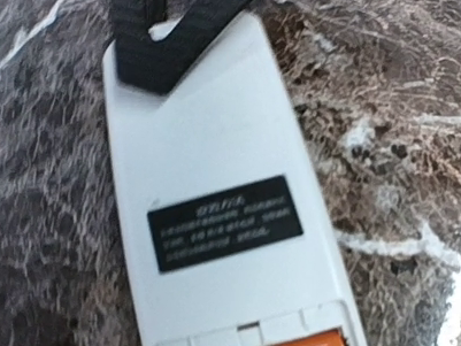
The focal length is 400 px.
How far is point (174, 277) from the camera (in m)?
0.094
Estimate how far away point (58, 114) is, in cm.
13.9
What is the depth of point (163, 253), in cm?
9.6
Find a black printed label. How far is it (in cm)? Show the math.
Pixel: (238, 220)
Edge pixels: (154, 243), (294, 204)
Apparent span = √((294 - 154)² + (243 - 204)²) = 145 px
True span ≈ 3.6 cm
Depth = focal length · true span / apparent span = 400 · 3.6 / 145 = 9.9 cm
